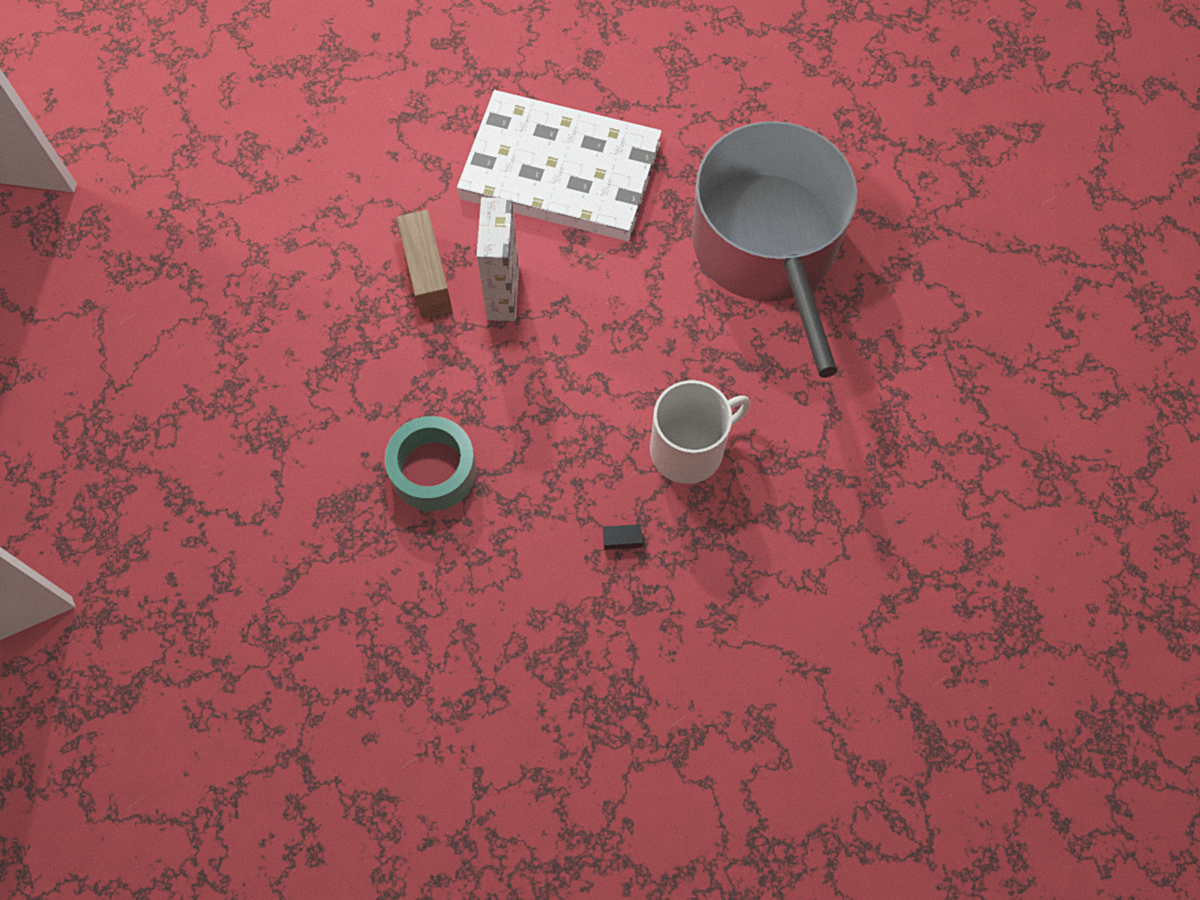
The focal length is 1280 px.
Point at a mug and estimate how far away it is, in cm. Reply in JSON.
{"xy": [692, 428], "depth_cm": 158.7}
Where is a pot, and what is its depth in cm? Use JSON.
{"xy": [774, 214], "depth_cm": 170.1}
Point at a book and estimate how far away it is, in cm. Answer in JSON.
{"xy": [561, 164], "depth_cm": 170.0}
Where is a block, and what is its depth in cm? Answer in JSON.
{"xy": [622, 536], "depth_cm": 151.8}
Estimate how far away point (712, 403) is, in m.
1.53
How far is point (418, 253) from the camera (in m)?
1.61
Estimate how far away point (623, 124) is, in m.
1.72
